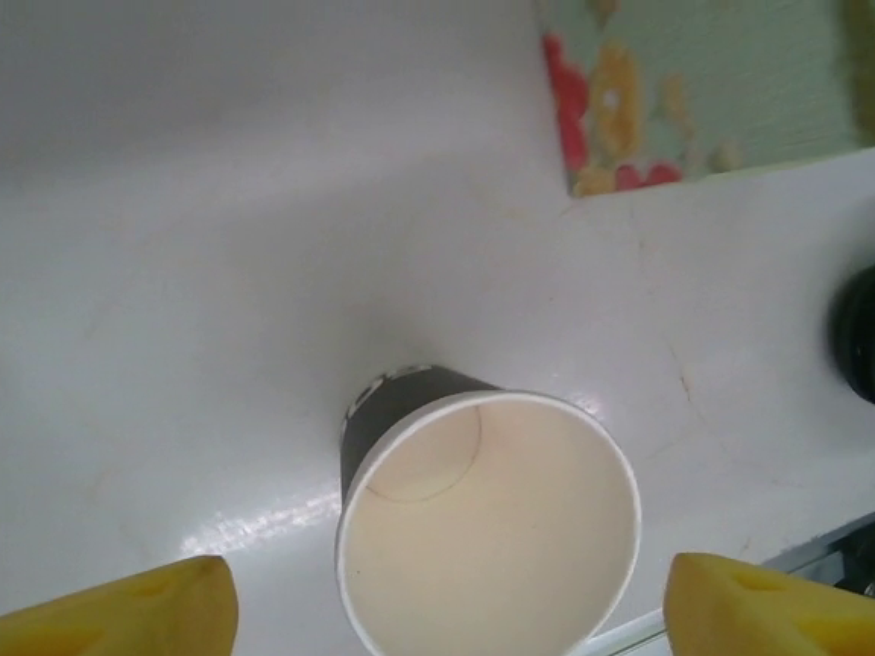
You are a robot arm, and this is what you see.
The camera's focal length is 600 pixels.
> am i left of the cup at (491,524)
yep
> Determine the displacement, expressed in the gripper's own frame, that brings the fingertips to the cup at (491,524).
18 mm right, 89 mm down and 118 mm forward
